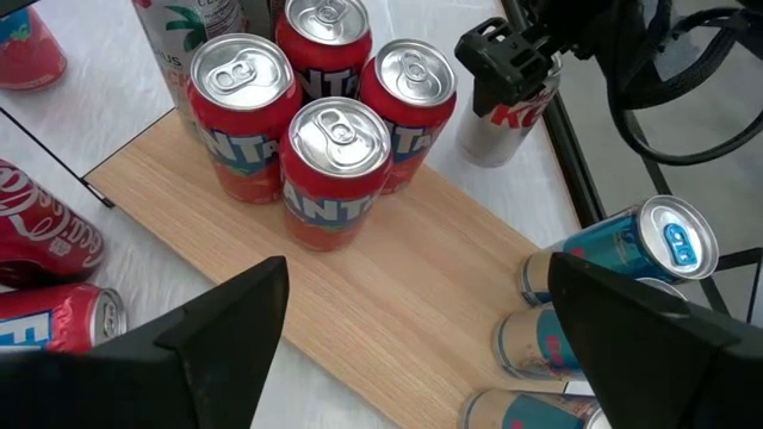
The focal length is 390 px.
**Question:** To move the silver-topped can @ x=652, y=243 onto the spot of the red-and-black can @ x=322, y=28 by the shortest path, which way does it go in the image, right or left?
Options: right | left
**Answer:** left

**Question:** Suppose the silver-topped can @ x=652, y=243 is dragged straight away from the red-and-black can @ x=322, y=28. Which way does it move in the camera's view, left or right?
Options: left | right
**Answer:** right

